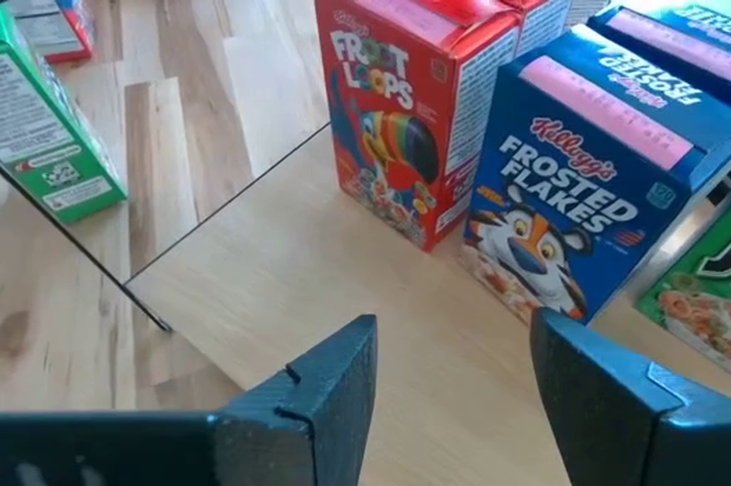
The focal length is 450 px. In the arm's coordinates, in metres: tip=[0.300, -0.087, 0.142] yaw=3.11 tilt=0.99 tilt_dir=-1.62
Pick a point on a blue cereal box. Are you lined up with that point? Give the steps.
Blue cereal box: pixel (610, 145)
Going straight down, the gripper lands at: (431, 439)
Offset right in the picture ≈ 0.045 m
Offset up in the picture ≈ 0.052 m
Picture right, in the arm's axes = (cos(yaw), sin(yaw)) = (cos(3.11), sin(3.11)) = (-1.000, 0.032)
Picture up, in the arm's axes = (-sin(yaw), cos(yaw)) = (-0.032, -1.000)
Move = offset right * picture right + offset up * picture up = 0.045 * (-1.000, 0.032) + 0.052 * (-0.032, -1.000) = (-0.047, -0.051) m
Target = tip + move = (0.300, -0.087) + (-0.047, -0.051) = (0.253, -0.138) m
Length of the move = sqrt((-0.047)^2 + (-0.051)^2) = 0.069 m
Lined up (within 0.02 m)? 0.069 >= 0.02, so no
